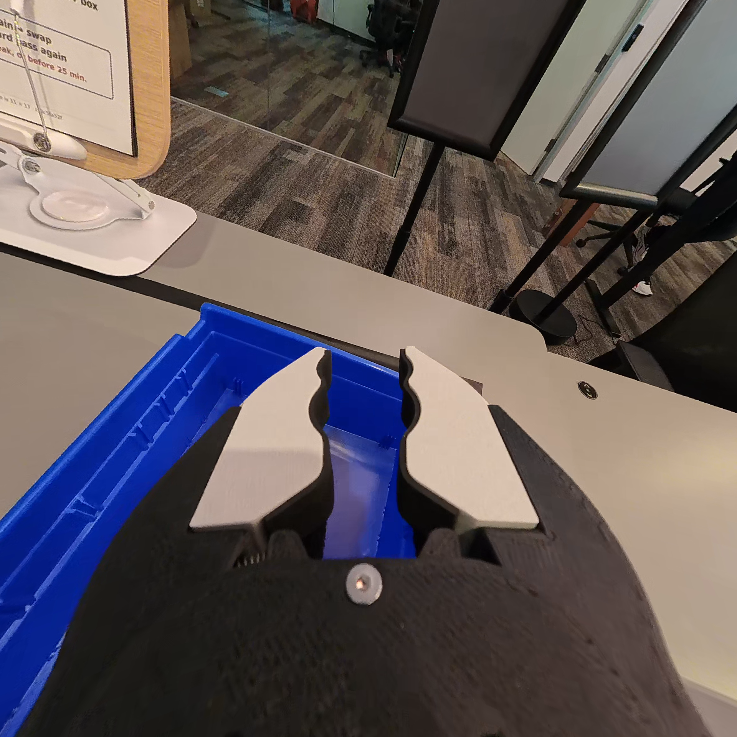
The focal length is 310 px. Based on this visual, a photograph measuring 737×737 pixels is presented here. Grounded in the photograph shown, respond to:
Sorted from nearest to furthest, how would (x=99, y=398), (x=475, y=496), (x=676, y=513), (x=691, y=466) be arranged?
(x=475, y=496) → (x=99, y=398) → (x=676, y=513) → (x=691, y=466)

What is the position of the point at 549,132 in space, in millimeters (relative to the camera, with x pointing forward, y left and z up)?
(3150, -1848, 2403)

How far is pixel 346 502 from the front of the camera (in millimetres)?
278

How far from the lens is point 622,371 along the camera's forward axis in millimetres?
730

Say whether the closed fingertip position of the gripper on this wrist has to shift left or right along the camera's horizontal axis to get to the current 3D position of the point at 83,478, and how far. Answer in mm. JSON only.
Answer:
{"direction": "left", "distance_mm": 155}

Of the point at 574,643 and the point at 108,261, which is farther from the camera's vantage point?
the point at 108,261

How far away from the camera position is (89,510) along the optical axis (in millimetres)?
179

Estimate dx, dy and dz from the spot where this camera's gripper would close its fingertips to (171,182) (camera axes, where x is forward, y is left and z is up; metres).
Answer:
(1.509, 1.055, 0.991)

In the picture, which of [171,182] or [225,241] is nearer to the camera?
[225,241]

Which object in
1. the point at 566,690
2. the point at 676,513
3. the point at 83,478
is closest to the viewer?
the point at 566,690

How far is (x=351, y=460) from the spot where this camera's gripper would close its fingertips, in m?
0.183

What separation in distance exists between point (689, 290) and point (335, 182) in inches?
124.37

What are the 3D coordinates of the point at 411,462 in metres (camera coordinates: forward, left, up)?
(0.076, -0.011, -0.023)

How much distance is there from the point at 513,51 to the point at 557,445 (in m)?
0.658

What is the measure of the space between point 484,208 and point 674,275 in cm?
191.2

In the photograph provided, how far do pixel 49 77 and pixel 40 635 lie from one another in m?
0.364

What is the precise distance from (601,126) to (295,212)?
3.143 metres

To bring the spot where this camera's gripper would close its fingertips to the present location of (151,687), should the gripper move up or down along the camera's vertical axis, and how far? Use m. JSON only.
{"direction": "down", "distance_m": 0.048}

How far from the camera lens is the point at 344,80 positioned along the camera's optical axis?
12.063 ft

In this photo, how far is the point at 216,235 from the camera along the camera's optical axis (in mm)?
432

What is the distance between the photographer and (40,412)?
25.4 centimetres

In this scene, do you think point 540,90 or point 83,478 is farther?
point 540,90

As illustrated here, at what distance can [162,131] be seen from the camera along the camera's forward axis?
24.4 cm

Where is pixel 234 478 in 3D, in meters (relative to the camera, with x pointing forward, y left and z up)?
(0.072, 0.031, -0.026)

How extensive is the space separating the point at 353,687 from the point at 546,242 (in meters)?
0.786

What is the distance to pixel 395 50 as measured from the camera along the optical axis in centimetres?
450.6

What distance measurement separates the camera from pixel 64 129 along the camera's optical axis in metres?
0.238
